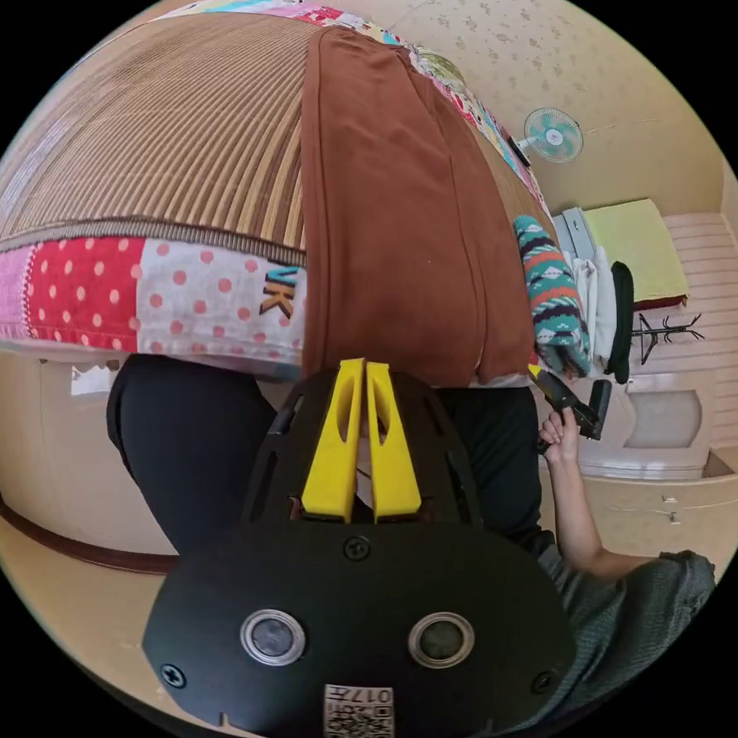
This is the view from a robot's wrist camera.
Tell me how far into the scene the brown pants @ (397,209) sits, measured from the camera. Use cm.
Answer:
About 21 centimeters.
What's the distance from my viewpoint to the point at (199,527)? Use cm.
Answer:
About 13 centimeters.
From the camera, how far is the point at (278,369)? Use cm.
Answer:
About 21 centimeters.
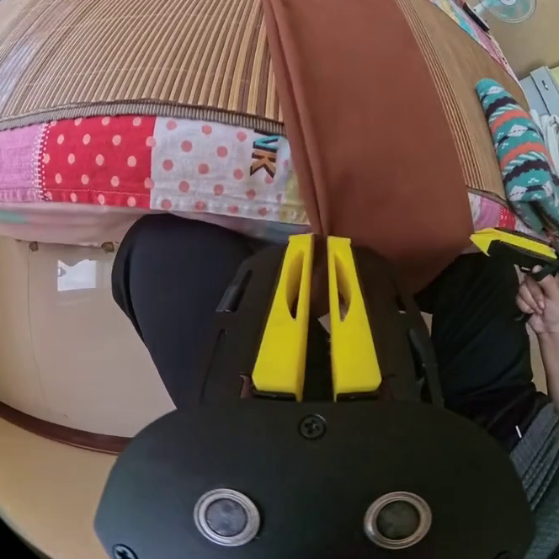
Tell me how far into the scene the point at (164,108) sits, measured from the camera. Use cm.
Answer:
About 16 centimeters.
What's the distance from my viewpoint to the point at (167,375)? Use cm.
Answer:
About 21 centimeters.
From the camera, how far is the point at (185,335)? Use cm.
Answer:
About 21 centimeters.
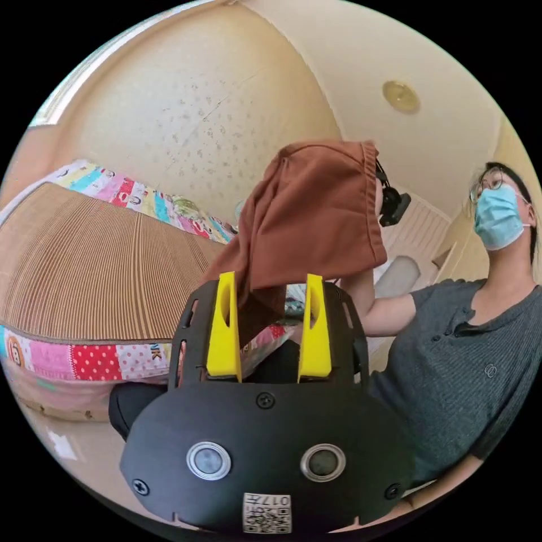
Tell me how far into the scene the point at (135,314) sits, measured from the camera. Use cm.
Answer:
About 35 centimeters.
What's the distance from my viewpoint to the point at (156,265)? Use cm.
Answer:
About 57 centimeters.
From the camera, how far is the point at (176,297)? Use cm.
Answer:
About 53 centimeters.
